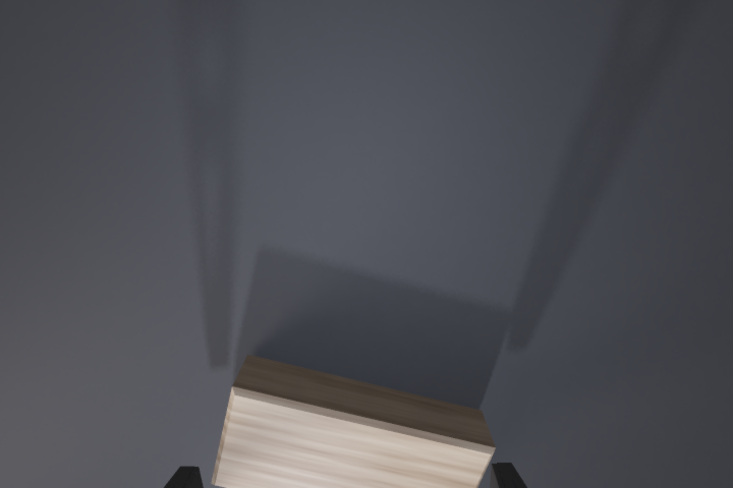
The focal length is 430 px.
For the jaws to reach the spot at pixel x=324, y=356, they need to travel 6 mm left, 25 mm up and 16 mm forward.
For the jaws to reach the spot at pixel x=62, y=310, they need to travel 73 mm left, 38 mm up and 16 mm forward.
For the jaws to reach the spot at pixel x=683, y=37, they need to travel 72 mm right, 102 mm up and 21 mm forward.
In my own camera frame, to point at the block I have to go up.
